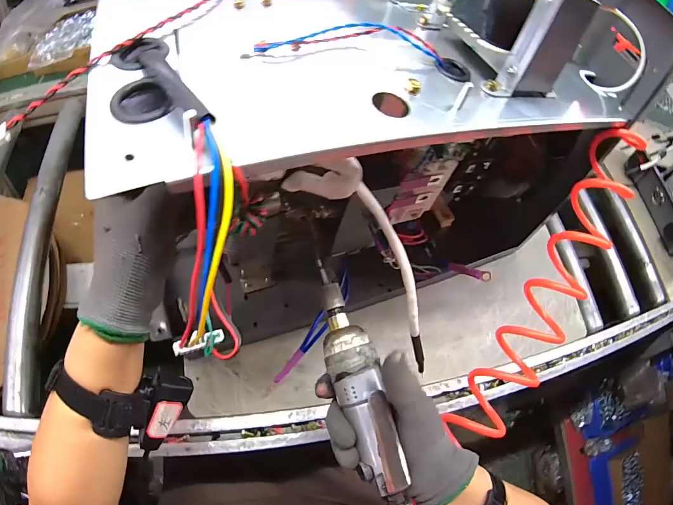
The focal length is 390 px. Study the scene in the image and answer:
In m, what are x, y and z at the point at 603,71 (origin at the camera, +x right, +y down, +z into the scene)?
(0.325, -0.212, 0.346)

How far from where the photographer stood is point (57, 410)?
0.648 feet

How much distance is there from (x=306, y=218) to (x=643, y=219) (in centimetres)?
89.9

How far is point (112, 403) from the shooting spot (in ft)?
0.709

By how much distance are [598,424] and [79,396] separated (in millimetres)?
1267

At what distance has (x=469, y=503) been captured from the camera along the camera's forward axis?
0.881ft

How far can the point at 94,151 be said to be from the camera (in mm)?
163

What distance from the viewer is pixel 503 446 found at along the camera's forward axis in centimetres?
121.1

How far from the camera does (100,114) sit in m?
0.176

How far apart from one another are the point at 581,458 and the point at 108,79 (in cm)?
137.1

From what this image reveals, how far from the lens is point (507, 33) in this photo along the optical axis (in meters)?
0.232

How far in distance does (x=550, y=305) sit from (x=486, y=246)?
16.0 cm

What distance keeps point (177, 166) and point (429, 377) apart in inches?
15.32

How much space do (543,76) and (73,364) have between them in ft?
1.300

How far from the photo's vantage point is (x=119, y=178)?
0.159m

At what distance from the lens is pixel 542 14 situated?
0.199 metres

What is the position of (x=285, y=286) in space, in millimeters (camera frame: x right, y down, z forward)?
(-61, 41, 465)

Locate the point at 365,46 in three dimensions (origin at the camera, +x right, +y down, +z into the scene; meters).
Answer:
(0.024, -0.153, 0.261)
